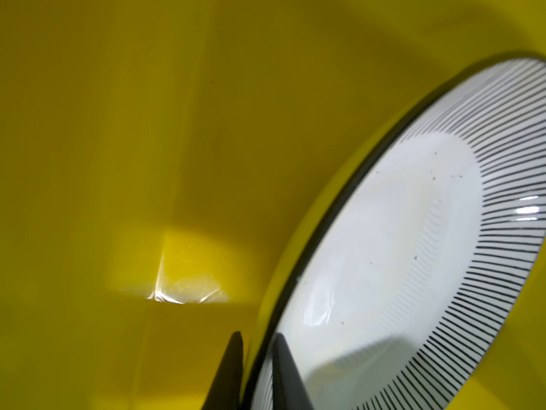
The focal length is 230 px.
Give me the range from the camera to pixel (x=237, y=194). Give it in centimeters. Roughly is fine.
11 centimeters
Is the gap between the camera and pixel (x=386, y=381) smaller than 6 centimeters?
no
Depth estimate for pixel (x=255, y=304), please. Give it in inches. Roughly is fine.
5 inches
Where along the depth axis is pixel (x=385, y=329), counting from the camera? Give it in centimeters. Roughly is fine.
16 centimeters
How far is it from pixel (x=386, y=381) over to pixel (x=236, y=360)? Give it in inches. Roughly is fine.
6 inches
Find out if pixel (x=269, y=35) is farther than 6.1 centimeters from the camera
yes
